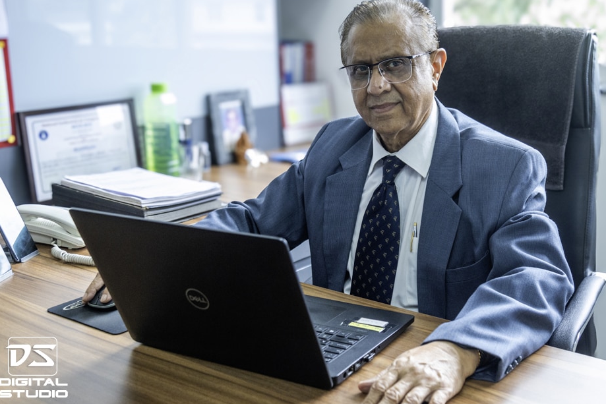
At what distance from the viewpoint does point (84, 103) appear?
2194 millimetres

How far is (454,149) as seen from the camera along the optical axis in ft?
4.77

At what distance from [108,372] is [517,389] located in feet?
2.01

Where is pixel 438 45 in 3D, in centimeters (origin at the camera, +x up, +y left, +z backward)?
(34, -30, -157)

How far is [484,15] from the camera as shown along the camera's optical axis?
113 inches

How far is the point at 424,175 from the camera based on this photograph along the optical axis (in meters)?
1.48

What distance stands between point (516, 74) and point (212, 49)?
123cm

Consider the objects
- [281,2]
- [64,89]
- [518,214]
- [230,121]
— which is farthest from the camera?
[281,2]

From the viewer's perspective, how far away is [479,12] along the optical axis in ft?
9.42

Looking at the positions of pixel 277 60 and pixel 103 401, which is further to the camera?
pixel 277 60

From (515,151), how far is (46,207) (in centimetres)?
111

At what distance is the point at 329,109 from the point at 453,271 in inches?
68.4

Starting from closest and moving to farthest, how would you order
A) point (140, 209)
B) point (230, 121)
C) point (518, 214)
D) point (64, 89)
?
point (518, 214)
point (140, 209)
point (64, 89)
point (230, 121)

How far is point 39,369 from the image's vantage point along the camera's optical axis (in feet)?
3.74

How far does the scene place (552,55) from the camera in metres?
1.57

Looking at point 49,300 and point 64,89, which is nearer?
point 49,300

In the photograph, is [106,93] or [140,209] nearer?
[140,209]

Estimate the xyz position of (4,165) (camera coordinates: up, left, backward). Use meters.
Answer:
(0.10, 0.84, -2.04)

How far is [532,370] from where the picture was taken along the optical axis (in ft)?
3.49

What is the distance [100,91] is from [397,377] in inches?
61.5

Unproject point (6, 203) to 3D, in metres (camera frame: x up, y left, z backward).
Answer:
(0.00, 0.68, -1.65)

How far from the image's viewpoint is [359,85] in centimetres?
152

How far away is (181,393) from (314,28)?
222 cm
